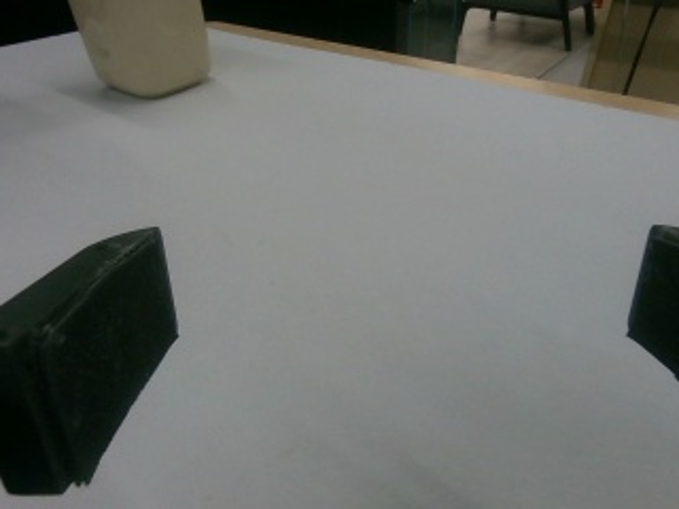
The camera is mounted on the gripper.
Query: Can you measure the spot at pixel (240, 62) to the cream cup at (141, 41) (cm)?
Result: 13cm.
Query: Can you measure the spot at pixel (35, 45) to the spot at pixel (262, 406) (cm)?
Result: 58cm.
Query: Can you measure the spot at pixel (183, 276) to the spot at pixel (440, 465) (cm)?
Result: 14cm.
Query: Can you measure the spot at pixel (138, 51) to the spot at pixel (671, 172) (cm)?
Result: 39cm.
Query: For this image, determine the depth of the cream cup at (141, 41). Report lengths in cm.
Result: 37cm.
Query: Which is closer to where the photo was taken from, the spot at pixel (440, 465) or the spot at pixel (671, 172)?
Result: The spot at pixel (440, 465).
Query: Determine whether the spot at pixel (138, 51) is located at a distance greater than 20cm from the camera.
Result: Yes.
